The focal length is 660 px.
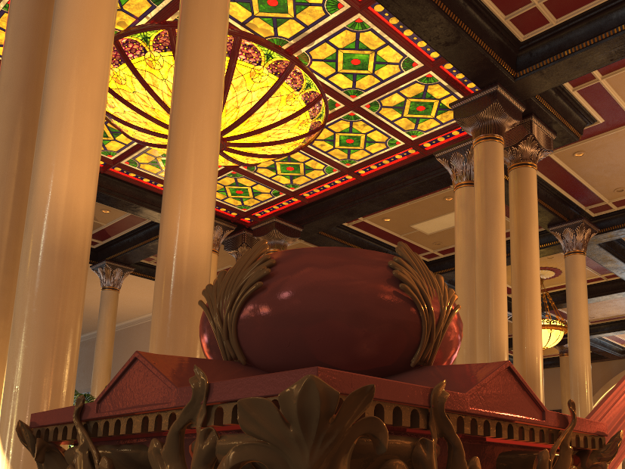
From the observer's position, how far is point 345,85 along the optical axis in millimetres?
8469

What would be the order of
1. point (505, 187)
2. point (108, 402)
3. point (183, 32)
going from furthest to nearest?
point (505, 187), point (183, 32), point (108, 402)

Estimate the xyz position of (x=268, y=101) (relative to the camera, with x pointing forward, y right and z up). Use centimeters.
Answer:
(820, -52, 152)

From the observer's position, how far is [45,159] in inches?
156

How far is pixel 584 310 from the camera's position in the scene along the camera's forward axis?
10.7m

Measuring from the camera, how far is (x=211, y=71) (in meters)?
4.89

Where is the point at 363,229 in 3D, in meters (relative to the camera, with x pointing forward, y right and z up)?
(12.71, 0.98, 0.08)

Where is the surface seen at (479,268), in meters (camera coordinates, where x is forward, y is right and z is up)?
(7.31, 1.88, -0.37)

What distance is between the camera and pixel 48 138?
4.01 meters

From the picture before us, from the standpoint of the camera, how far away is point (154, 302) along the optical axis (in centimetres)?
432

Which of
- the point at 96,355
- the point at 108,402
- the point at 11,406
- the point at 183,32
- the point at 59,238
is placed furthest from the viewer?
the point at 96,355

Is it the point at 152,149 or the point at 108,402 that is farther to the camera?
the point at 152,149

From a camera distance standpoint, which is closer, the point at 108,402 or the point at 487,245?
the point at 108,402

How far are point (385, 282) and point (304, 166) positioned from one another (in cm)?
988

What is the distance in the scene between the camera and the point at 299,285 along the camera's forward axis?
2.04ft

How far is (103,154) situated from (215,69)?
5981 millimetres

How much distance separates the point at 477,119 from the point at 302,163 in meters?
3.22

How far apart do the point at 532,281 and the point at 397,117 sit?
2.89m

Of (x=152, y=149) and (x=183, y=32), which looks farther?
(x=152, y=149)

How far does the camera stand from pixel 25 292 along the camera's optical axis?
368 cm

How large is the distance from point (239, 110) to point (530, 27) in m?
3.37

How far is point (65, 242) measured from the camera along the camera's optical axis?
150 inches

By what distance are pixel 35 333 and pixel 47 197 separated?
77cm
